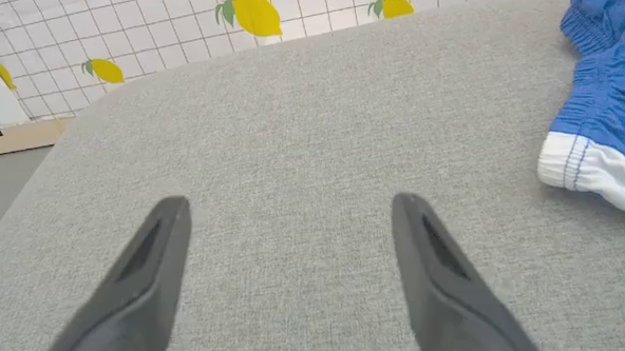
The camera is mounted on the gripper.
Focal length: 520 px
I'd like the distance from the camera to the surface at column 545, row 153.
Maybe 0.239 meters.
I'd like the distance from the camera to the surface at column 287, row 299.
Maybe 0.246 meters.
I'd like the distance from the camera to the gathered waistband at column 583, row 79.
Maybe 0.269 meters.
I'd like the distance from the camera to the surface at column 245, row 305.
Maybe 0.249 meters.
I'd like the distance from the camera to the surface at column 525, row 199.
Maybe 0.256 meters.
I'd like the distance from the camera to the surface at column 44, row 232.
Maybe 0.343 meters.
